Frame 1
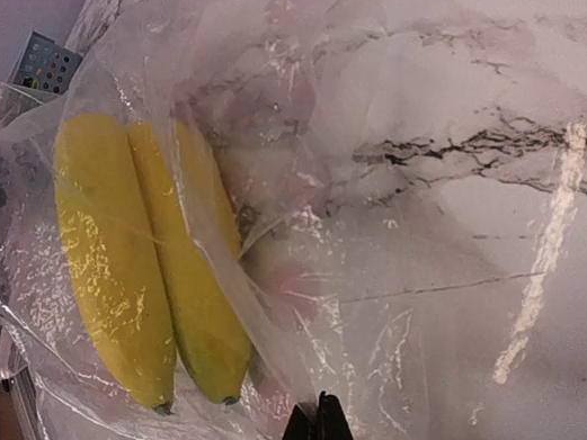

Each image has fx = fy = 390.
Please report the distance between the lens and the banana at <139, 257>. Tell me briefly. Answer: 119mm, roughly.
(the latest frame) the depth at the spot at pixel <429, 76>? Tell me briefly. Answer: About 116mm.
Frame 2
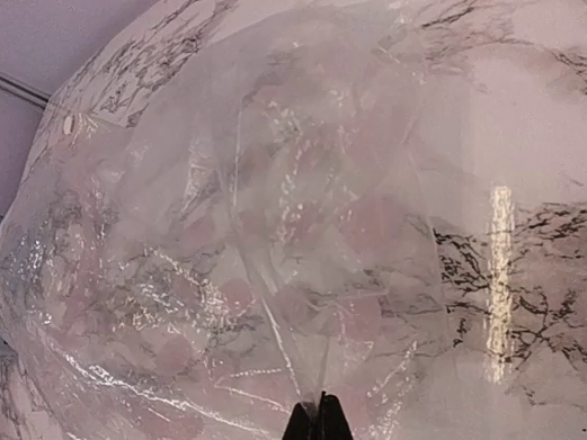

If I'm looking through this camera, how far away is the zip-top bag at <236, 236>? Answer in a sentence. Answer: Its depth is about 215mm.
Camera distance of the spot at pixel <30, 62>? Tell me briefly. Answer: Approximately 637mm.
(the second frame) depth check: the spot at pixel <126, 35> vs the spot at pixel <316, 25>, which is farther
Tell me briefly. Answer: Farther: the spot at pixel <126, 35>
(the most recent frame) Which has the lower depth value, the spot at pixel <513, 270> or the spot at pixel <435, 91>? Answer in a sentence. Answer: That would be the spot at pixel <513, 270>.
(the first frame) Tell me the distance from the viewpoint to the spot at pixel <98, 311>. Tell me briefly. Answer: Close to 113mm.
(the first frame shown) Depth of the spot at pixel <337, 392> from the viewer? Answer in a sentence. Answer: I'd say 117mm.
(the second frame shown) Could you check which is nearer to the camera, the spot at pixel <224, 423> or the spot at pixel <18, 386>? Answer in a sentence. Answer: The spot at pixel <224, 423> is closer.
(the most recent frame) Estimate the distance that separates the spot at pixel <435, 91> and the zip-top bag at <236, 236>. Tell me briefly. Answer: Approximately 129mm.
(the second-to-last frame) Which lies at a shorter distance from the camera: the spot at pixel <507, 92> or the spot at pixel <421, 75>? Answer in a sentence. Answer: The spot at pixel <507, 92> is closer to the camera.
